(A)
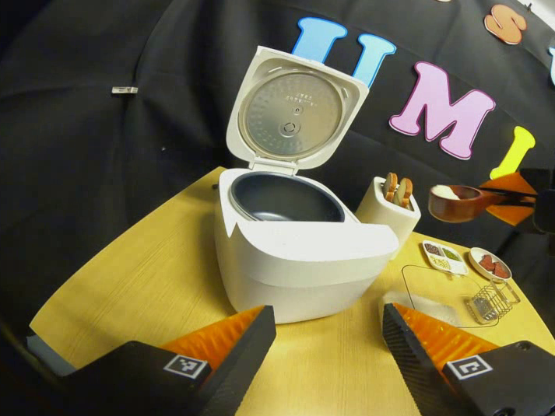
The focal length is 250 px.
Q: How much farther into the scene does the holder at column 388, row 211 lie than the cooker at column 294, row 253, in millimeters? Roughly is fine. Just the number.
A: 253
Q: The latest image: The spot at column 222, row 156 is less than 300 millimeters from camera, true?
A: No
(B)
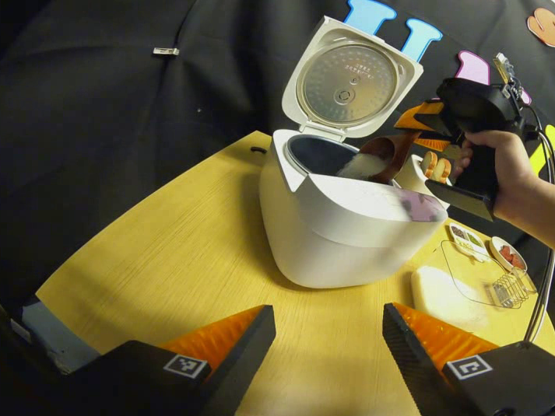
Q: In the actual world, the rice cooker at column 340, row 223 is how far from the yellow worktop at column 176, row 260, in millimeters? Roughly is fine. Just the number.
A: 238
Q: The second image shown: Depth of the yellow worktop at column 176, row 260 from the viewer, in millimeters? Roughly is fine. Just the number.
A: 331
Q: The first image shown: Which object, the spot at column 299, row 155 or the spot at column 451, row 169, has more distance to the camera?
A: spot at column 451, row 169
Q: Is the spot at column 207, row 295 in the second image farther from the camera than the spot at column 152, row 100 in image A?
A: No
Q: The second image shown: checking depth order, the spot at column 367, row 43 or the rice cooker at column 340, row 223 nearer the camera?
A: rice cooker at column 340, row 223
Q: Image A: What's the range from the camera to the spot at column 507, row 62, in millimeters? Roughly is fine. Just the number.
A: 448
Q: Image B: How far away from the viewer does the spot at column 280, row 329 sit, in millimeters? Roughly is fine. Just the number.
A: 287
